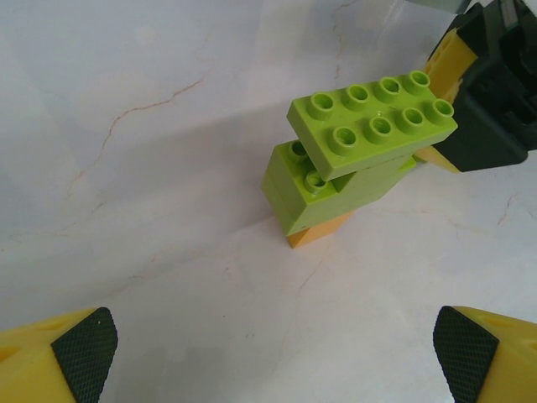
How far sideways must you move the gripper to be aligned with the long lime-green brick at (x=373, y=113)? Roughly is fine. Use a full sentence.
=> The sideways correction needed to align the end effector with the long lime-green brick at (x=373, y=113) is 0.04m right.
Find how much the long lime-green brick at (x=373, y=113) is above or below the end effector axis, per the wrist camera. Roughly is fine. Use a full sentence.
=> In the eye-in-hand camera, the up/down gap between the gripper's aim and the long lime-green brick at (x=373, y=113) is 0.05m up.
